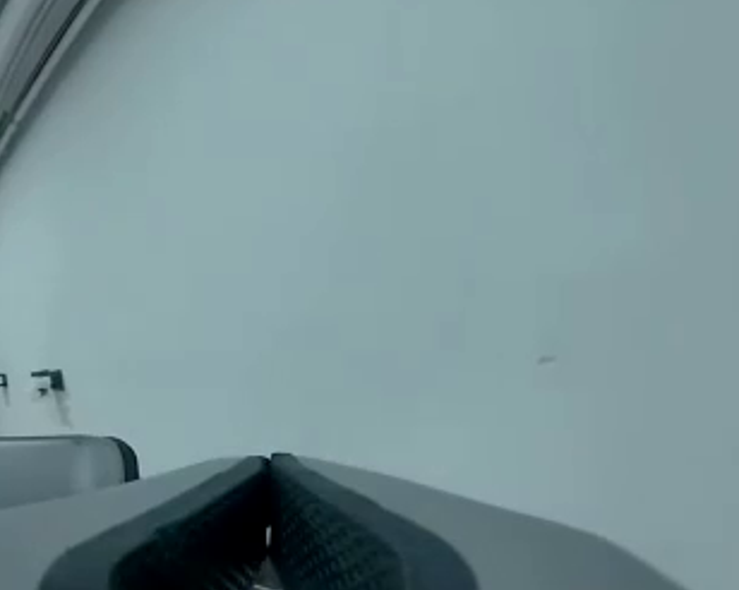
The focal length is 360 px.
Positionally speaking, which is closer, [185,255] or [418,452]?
[418,452]

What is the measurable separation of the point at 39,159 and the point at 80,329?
0.988m

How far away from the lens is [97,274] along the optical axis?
1.019 m

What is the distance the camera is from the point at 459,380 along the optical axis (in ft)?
1.955

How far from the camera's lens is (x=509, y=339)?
1.854ft

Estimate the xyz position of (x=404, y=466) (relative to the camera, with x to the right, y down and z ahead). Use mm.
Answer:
(71, 304, 635)

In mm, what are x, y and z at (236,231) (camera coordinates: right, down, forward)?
(-293, -143, 761)

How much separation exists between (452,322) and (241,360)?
0.462 meters

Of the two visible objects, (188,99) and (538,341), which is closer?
(538,341)

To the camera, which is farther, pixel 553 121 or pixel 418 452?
pixel 418 452

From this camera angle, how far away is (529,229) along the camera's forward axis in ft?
1.795

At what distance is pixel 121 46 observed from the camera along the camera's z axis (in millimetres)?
943

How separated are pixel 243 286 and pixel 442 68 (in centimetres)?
58.2

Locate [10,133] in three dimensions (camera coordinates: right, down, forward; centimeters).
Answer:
(-201.5, -95.5, 131.1)

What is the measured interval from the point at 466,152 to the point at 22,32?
195.1 centimetres

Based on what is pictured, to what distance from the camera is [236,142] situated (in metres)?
0.750

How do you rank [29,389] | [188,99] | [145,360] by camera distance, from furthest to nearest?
[29,389] > [145,360] > [188,99]

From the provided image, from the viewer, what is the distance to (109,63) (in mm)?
973

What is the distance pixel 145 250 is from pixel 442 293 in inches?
32.31

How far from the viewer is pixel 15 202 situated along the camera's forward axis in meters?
1.391

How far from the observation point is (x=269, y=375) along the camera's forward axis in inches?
29.17

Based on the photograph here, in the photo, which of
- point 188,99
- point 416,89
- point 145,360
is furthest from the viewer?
point 145,360

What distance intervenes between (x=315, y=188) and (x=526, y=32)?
460mm
